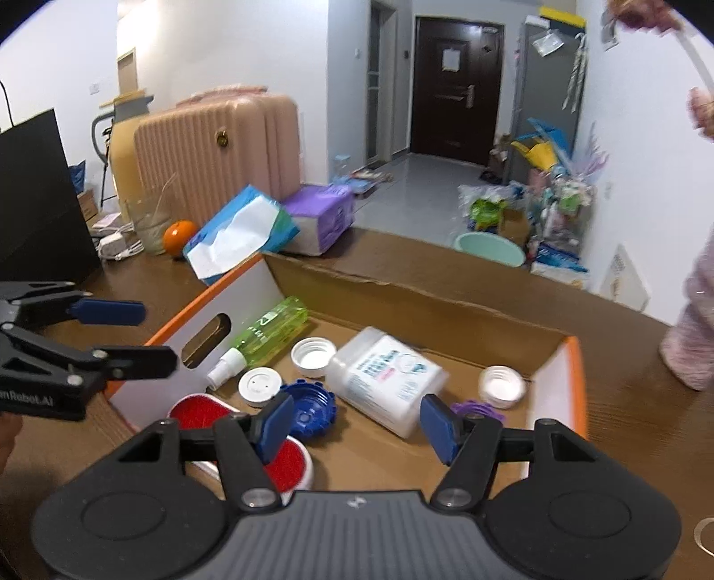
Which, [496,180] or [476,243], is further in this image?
[496,180]

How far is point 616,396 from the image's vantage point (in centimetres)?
28.2

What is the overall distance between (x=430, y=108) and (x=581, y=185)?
3.19m

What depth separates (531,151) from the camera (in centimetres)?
202.1

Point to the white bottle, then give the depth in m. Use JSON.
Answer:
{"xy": [388, 379], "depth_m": 0.249}

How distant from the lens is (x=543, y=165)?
6.237 feet

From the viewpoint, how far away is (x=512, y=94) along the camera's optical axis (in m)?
3.15

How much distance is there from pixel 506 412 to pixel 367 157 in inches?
143.06

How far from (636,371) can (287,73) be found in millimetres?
2961

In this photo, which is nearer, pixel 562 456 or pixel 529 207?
pixel 562 456

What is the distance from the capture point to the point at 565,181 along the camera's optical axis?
143.2 centimetres

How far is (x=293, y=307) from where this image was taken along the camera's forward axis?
1.106 feet

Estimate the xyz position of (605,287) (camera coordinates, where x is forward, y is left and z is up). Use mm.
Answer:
(1103, -1033, 148)

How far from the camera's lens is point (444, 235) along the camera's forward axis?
231.5 cm

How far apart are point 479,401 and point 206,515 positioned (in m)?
0.27

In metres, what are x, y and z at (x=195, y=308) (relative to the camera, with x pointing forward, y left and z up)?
(0.274, 0.147, 0.013)

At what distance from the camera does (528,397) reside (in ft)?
0.93

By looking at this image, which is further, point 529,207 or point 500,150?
point 500,150
